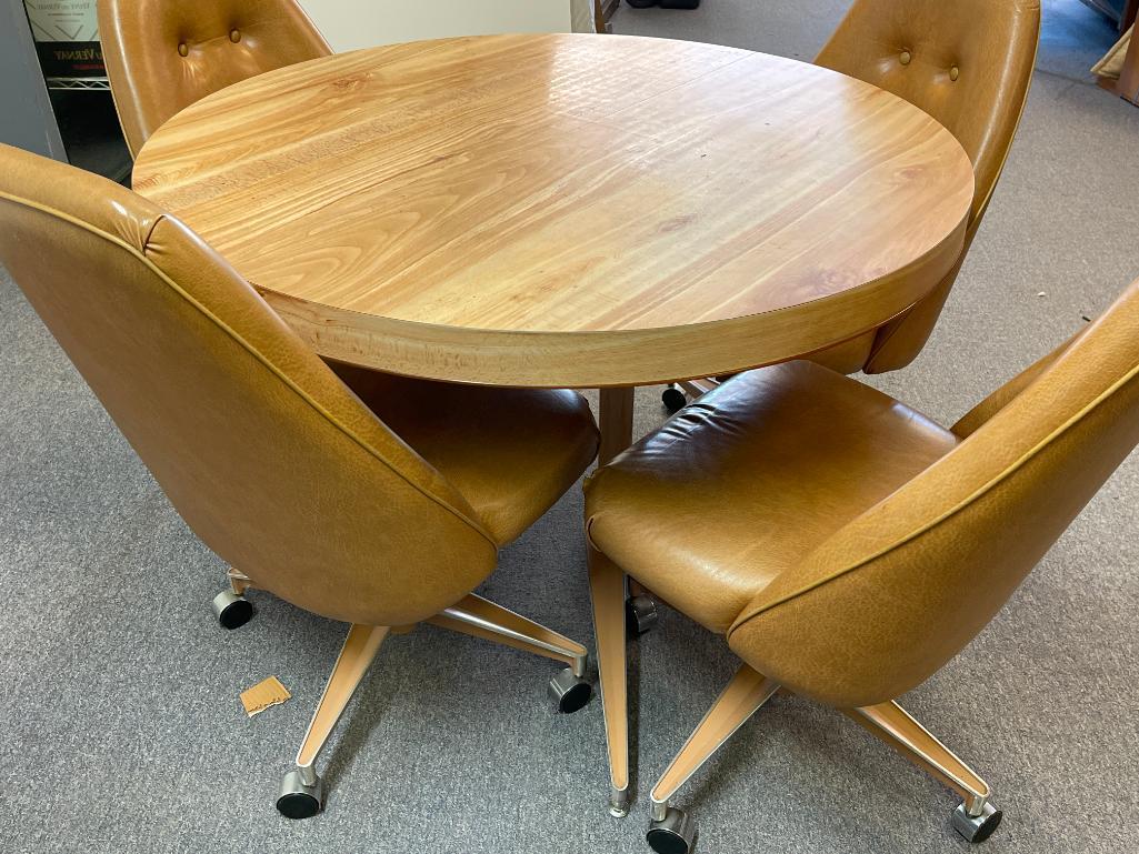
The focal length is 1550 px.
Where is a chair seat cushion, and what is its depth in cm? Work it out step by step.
Position in the image: (753, 484)
Opposite edges: (606, 552), (910, 409)
Size in pixels = sqrt((910 - 606)**2 + (552 - 409)**2) = 336 px
True size ~ 39.6 cm
Distance from the camera = focal length * true size / size in pixels = 1550 * 39.6 / 336 = 182.7 cm
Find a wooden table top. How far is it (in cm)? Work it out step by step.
Position in the image: (567, 207)
Opposite edges: (135, 183), (966, 218)
Size in pixels = sqrt((966 - 135)**2 + (218 - 183)**2) = 832 px
True size ~ 96.6 cm
Distance from the camera = focal length * true size / size in pixels = 1550 * 96.6 / 832 = 180.0 cm
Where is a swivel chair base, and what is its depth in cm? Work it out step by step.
Position in the image: (363, 655)
Opposite edges: (227, 628), (579, 644)
Size in pixels = sqrt((579 - 227)**2 + (644 - 628)**2) = 352 px
True size ~ 46.5 cm
Distance from the camera = focal length * true size / size in pixels = 1550 * 46.5 / 352 = 204.8 cm
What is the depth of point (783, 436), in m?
1.890
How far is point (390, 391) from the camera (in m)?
1.976
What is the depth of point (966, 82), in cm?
218.7
